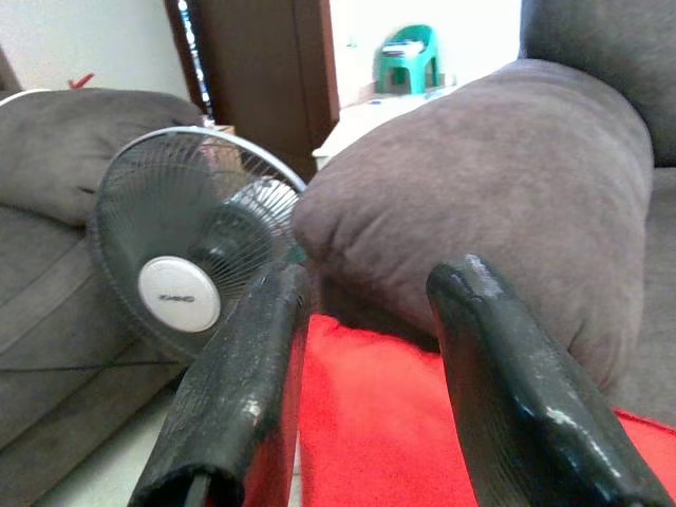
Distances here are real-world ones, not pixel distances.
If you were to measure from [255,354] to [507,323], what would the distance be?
0.040 meters

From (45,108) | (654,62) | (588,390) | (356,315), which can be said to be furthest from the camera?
(45,108)

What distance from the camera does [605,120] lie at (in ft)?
1.652

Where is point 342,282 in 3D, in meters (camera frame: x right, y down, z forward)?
(0.002, 0.024, 0.334)

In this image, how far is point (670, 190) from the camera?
0.543m

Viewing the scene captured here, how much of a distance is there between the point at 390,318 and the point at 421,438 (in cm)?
10.0

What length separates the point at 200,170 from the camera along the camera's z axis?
47.3 cm

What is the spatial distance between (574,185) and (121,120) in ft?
1.928

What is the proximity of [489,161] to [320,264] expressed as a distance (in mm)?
153

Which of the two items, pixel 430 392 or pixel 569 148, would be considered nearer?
pixel 430 392

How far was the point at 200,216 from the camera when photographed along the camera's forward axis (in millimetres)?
489

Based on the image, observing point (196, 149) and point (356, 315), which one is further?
point (196, 149)

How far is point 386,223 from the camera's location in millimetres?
297

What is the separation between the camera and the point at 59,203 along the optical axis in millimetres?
574

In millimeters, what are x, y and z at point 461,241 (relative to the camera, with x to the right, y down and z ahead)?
(79, -7, 278)

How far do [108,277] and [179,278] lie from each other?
18.6 cm

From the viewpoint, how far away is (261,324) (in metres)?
0.067

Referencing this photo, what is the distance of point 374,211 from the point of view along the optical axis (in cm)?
30.1

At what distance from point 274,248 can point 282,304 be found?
442 mm

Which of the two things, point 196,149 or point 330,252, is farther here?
point 196,149

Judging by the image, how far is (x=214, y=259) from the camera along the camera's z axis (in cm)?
49.1

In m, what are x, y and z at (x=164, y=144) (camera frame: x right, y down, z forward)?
(-0.199, -0.121, 0.476)

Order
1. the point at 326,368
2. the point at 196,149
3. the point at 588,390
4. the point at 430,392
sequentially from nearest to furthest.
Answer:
the point at 588,390, the point at 430,392, the point at 326,368, the point at 196,149
